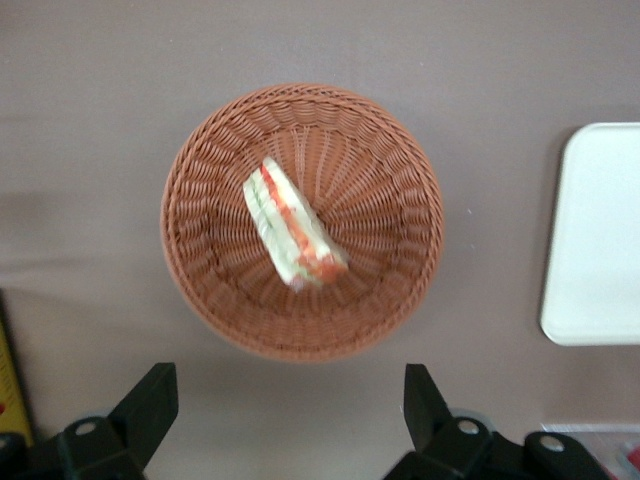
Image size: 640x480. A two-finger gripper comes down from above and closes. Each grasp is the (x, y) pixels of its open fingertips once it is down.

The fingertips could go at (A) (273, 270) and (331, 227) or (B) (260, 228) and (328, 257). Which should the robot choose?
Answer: A

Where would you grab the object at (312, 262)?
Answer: [[271, 270], [318, 215]]

